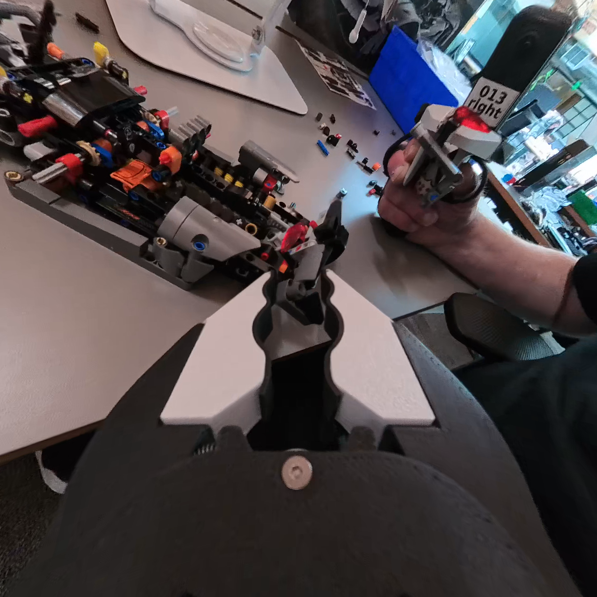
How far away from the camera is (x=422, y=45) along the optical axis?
547mm

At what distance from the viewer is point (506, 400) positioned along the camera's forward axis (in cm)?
22.3

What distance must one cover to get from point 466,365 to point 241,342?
354 millimetres

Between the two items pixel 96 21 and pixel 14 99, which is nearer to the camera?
pixel 14 99

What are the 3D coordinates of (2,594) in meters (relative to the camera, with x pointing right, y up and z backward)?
(-0.579, -0.579, -0.490)

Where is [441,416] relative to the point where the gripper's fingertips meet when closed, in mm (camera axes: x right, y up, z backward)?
(36, -45, 89)

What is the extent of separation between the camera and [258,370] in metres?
0.07

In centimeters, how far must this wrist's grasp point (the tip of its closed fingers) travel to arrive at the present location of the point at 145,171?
11.4

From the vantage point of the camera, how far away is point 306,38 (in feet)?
1.76

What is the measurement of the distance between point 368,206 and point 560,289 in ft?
0.91

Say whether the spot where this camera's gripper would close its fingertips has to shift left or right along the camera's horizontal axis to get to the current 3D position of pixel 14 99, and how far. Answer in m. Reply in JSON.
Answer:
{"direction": "left", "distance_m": 0.136}

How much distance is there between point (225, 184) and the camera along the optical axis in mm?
167

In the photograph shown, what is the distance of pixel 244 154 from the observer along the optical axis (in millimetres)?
179

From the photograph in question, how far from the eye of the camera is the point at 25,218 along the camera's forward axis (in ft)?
0.43

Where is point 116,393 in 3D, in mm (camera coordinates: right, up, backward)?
(-85, -45, -118)

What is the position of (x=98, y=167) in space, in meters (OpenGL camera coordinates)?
(-0.118, 0.077, -0.148)

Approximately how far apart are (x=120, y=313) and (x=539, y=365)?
0.35 metres

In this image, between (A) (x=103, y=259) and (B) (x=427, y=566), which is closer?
(B) (x=427, y=566)

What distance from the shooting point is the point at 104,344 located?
0.12m

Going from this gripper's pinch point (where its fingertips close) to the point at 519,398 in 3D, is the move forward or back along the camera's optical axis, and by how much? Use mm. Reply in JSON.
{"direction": "forward", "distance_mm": 66}

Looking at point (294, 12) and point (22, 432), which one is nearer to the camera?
point (22, 432)

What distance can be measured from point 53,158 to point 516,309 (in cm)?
51.0

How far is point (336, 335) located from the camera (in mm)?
98

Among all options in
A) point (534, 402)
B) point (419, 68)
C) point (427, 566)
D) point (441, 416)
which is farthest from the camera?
point (419, 68)

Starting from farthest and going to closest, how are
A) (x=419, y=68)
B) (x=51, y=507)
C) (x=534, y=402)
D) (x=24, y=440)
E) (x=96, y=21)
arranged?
1. (x=51, y=507)
2. (x=419, y=68)
3. (x=96, y=21)
4. (x=534, y=402)
5. (x=24, y=440)

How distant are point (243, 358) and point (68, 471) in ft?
0.93
